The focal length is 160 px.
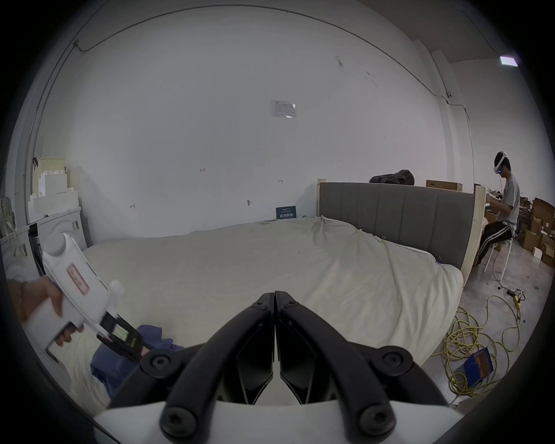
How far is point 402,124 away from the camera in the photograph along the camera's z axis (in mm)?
1598

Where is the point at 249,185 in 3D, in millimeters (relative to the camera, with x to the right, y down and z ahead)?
(-217, -287, 1236)

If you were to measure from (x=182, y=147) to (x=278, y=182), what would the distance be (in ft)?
2.643

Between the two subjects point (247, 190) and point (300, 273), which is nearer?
point (300, 273)

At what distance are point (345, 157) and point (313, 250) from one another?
1.159 m

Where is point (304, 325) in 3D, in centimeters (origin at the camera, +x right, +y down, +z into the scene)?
(1.2, 4.8, 6.6)

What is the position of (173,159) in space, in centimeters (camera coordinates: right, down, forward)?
(-78.0, -47.4, 101.8)

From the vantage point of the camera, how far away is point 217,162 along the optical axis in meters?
1.128

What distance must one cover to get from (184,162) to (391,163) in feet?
7.250

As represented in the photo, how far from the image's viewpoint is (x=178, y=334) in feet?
0.925

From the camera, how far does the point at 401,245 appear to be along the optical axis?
0.570 m

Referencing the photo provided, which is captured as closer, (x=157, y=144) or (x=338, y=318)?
(x=338, y=318)

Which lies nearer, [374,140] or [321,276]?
[321,276]

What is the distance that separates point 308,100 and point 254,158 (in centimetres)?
76.6

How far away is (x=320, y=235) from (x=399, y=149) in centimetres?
188.1

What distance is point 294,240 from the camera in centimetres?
83.9

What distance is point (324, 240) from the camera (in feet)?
2.653

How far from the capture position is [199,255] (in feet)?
2.332

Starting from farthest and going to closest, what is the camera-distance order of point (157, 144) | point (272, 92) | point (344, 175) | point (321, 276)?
point (344, 175), point (272, 92), point (157, 144), point (321, 276)

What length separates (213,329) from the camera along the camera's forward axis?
1.042ft

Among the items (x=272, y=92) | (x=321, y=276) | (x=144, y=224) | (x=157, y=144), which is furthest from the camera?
(x=272, y=92)

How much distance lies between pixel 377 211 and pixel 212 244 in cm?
88.3

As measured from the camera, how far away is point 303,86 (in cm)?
116.0
